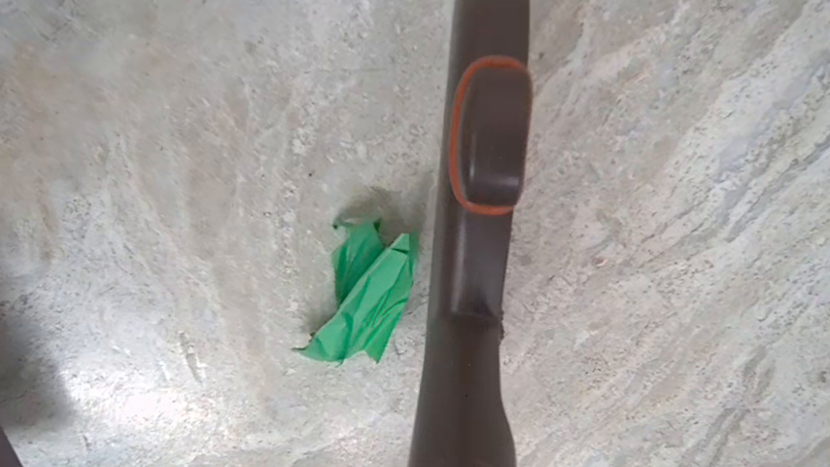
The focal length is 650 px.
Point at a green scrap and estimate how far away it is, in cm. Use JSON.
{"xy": [368, 298], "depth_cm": 24.9}
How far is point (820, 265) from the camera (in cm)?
30.9
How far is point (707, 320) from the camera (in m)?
0.306
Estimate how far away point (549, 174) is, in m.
0.270
